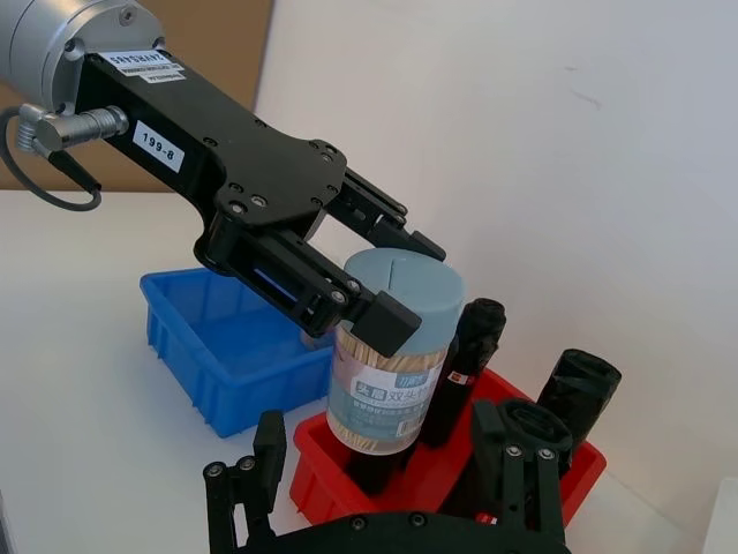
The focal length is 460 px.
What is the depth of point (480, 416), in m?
0.154
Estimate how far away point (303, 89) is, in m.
0.770
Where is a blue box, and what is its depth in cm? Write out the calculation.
Pixel: (234, 352)
Endpoints: (185, 270), (287, 410)
Size in pixels = sqrt((287 - 185)**2 + (410 - 270)**2) = 173 px
Actual size ~ 17.9 cm
Distance = focal length * actual size / size in pixels = 460 * 17.9 / 173 = 47.6 cm
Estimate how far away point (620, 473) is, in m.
0.493
